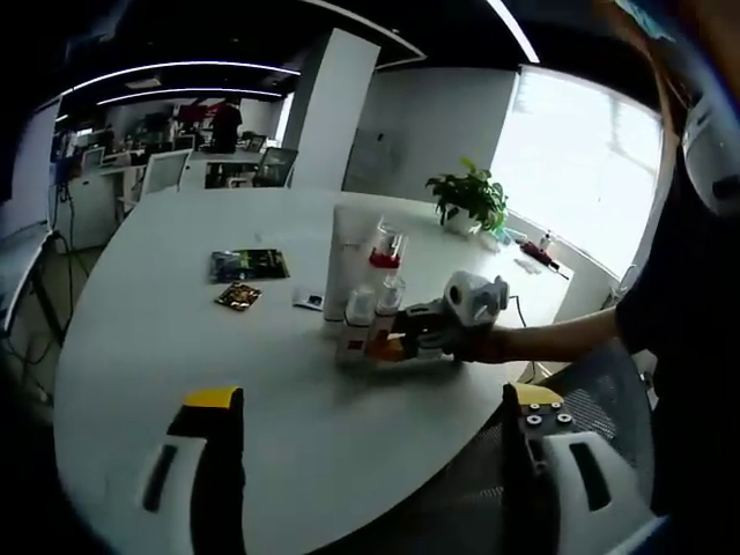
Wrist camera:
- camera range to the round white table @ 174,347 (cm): 22.9
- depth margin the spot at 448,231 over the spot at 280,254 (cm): 58.0
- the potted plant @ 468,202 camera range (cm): 98.2
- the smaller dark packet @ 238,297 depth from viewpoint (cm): 34.8
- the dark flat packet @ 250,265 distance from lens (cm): 43.5
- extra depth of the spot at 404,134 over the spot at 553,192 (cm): 112.3
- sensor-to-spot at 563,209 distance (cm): 175.0
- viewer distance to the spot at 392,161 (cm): 314.5
